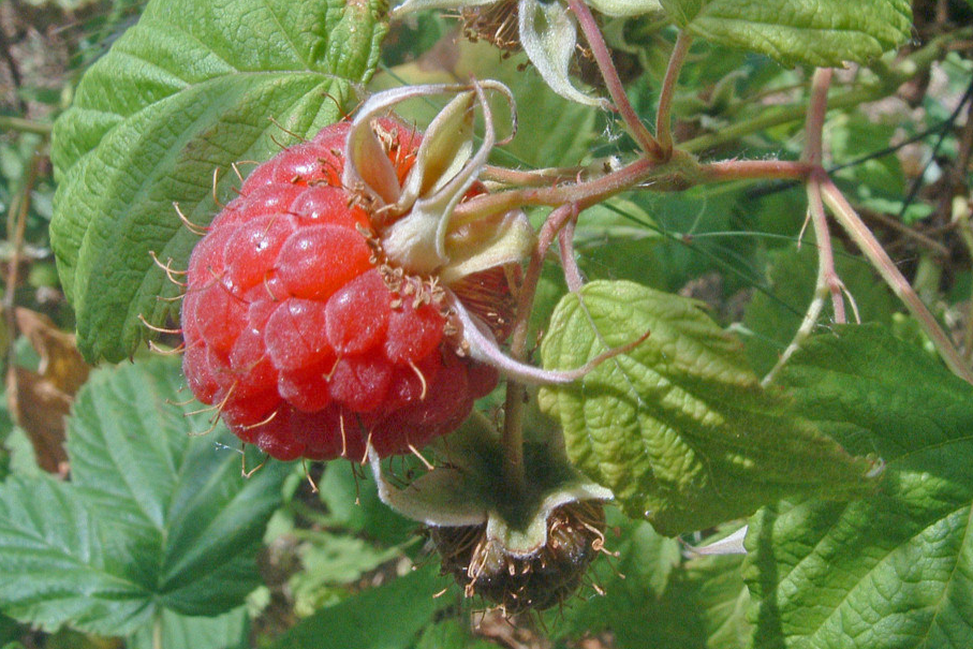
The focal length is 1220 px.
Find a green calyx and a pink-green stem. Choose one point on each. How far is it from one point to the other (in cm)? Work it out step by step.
Green calyx: at (491, 488), depth ≈ 7.7 cm
Pink-green stem: at (520, 348), depth ≈ 7.0 cm
Difference across the image ≈ 0.9 cm
Depth difference = 7.7 - 7.0 = 0.7 cm
Total distance = √(difference across the image² + depth difference²) = √(0.9² + 0.7²) = 1.1 cm
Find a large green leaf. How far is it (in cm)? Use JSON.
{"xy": [195, 115], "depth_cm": 8.7}
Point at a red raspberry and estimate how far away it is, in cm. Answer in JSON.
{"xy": [323, 318], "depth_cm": 6.7}
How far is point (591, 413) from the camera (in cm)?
6.8
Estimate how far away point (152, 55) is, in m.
0.089
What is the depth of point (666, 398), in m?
0.068
